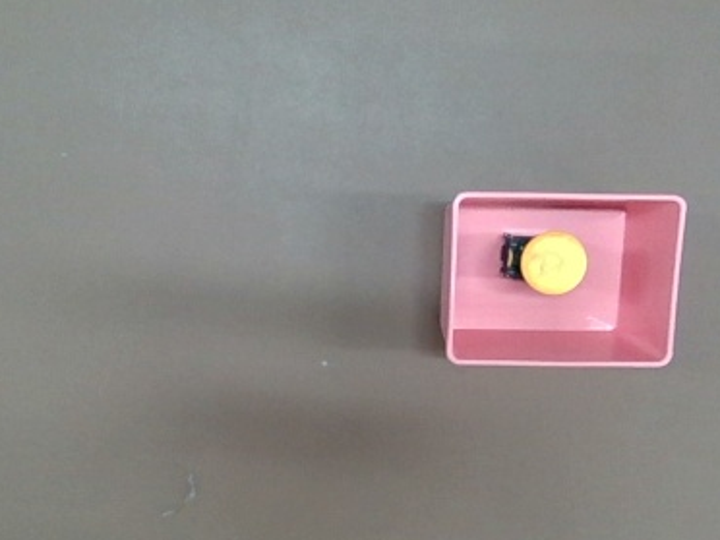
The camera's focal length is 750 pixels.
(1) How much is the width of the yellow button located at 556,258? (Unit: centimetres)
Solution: roughly 4.0cm
